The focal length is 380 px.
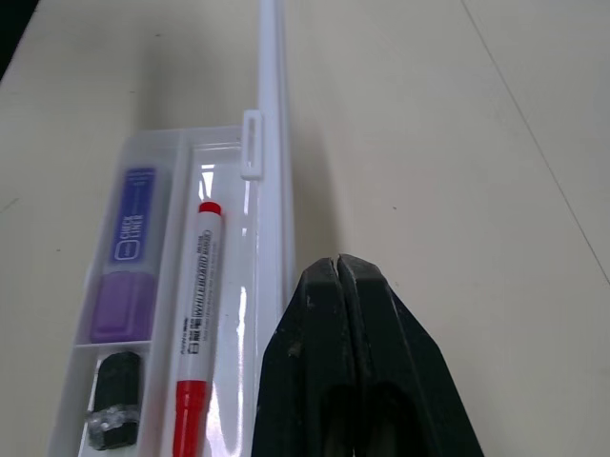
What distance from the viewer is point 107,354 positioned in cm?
18.4

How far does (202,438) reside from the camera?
16.8cm

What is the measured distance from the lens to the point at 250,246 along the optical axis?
0.694 feet

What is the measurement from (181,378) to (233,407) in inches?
1.08

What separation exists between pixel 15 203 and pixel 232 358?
6.79 inches

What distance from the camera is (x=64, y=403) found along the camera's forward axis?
176 millimetres

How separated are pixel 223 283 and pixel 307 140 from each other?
0.108m

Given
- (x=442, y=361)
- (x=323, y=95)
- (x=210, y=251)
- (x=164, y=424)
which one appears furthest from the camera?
(x=323, y=95)

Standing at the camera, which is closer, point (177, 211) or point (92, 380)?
point (92, 380)

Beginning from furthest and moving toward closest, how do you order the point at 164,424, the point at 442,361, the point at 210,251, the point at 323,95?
the point at 323,95, the point at 210,251, the point at 164,424, the point at 442,361

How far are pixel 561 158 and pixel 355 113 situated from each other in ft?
0.453

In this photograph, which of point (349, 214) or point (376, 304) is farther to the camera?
point (349, 214)

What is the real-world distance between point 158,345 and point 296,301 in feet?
0.456

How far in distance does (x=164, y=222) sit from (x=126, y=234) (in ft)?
0.079

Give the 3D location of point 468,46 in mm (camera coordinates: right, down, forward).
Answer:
(134, -149, 298)

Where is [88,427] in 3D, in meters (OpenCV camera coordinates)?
(-0.092, 0.085, 0.160)

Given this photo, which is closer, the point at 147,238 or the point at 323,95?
the point at 147,238

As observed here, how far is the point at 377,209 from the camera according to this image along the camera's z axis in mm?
221

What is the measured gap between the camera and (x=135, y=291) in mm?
189

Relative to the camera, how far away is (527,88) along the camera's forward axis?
0.274 meters

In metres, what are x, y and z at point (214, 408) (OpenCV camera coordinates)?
(-0.040, 0.083, 0.174)

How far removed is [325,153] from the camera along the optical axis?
0.241 meters

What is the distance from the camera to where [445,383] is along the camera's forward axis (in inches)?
2.36
